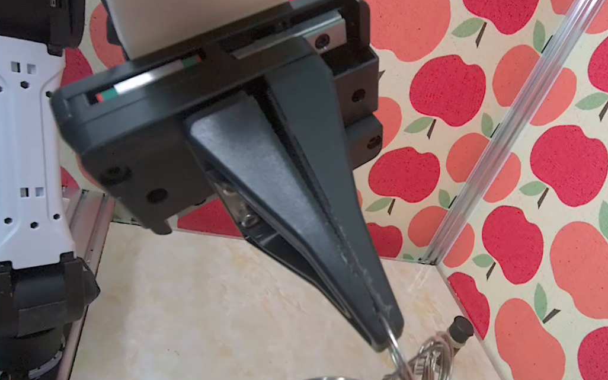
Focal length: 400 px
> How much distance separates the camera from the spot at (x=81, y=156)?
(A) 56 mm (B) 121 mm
B
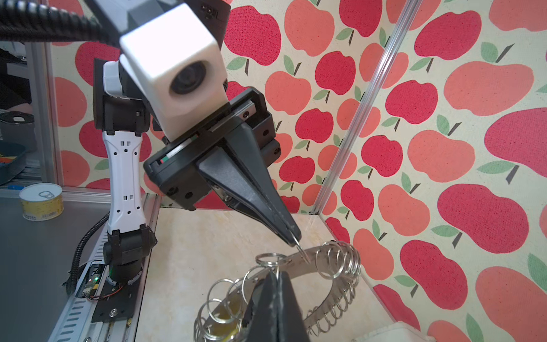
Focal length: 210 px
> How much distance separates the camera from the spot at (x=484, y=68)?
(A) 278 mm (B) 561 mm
B
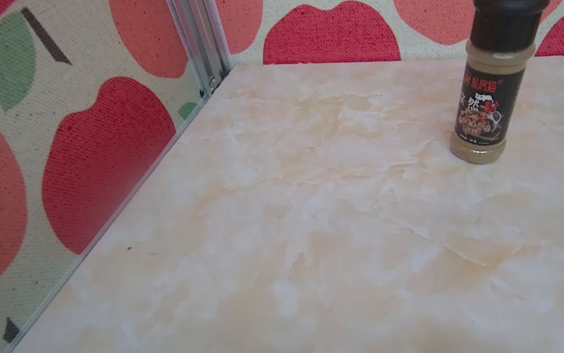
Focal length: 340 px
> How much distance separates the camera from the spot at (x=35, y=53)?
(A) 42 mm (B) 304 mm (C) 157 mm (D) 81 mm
B
